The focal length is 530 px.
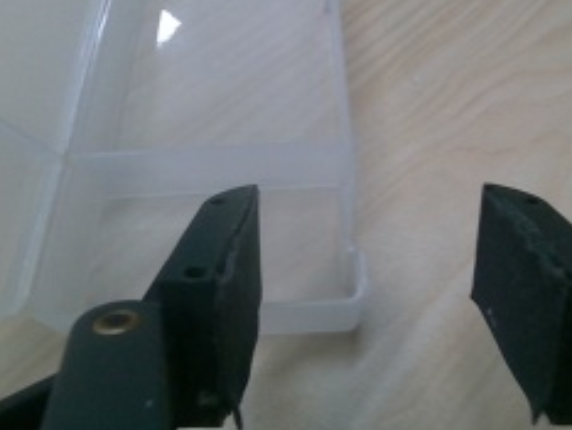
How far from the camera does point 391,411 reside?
11.9 centimetres

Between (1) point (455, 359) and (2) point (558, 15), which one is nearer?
(1) point (455, 359)

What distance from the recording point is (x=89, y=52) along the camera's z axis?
182 mm

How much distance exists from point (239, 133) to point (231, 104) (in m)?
0.012

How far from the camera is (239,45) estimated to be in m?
0.180

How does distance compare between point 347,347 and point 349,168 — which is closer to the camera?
point 347,347

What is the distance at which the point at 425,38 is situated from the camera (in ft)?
0.577

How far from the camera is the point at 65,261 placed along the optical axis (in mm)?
133

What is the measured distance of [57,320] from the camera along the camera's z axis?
0.435ft

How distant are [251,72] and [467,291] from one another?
0.096 m

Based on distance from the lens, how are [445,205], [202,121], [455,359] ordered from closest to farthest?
[455,359] → [445,205] → [202,121]

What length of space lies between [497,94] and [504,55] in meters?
0.018

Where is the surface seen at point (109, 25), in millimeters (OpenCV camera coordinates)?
(-62, -67, 189)

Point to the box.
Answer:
(45, 109)

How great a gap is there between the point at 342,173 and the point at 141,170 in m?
0.056

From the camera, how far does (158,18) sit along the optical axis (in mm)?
190

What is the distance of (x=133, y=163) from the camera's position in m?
0.152

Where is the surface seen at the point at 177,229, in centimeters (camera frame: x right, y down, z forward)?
(-2.9, 0.4, 14.6)
